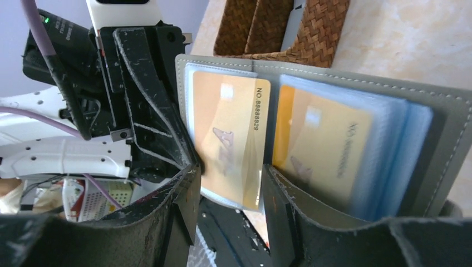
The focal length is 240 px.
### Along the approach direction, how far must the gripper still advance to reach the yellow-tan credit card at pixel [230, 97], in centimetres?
2.9 centimetres

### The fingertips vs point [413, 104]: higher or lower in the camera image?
lower

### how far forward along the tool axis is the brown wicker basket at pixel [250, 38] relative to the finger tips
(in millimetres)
249 millimetres

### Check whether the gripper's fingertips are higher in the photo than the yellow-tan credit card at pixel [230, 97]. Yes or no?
no

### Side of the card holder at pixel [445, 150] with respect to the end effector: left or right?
right

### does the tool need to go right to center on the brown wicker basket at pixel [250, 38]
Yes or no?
yes

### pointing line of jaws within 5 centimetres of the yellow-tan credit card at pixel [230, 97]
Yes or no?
yes

